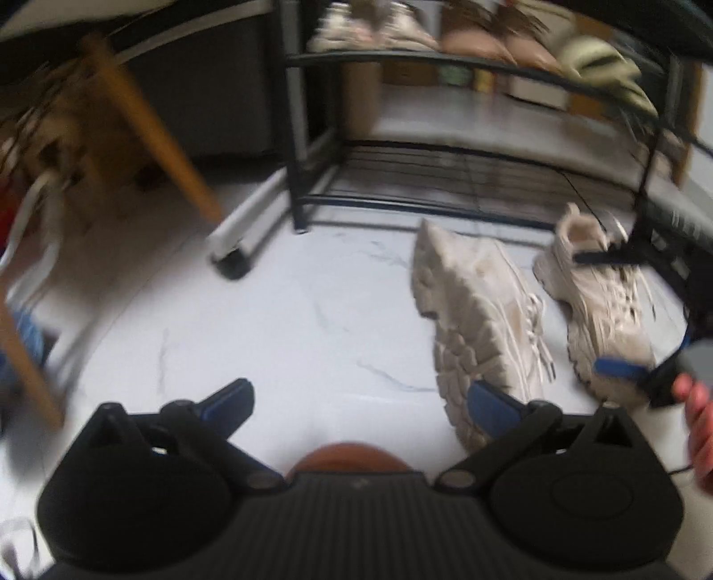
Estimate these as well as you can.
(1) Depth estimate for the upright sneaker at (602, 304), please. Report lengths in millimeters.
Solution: 260 mm
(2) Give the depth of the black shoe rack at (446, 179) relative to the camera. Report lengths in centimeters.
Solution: 61.9 cm
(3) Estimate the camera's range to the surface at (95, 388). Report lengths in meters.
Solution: 0.271 m
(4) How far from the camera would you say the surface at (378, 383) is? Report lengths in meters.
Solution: 0.288 m
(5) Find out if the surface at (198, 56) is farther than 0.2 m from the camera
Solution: yes
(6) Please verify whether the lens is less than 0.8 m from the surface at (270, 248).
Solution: yes
